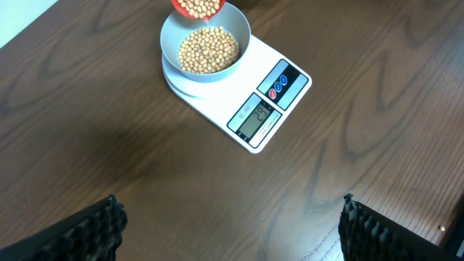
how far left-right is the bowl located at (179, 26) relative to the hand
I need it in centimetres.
left 7.7 centimetres
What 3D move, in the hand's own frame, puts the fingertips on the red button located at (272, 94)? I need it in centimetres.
right 5.9 centimetres, down 3.5 centimetres and forward 27.1 centimetres
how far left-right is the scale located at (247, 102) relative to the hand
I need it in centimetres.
right 2.1 centimetres
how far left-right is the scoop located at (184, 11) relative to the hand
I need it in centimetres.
left 6.1 centimetres
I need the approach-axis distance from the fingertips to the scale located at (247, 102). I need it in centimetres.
roughly 25.9 centimetres
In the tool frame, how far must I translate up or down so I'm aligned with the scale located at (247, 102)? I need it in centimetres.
down 4.4 centimetres
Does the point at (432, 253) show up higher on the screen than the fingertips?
no
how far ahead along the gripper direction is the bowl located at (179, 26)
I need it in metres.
roughly 0.296 metres
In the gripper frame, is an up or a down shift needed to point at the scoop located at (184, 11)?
up
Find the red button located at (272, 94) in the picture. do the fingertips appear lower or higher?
lower
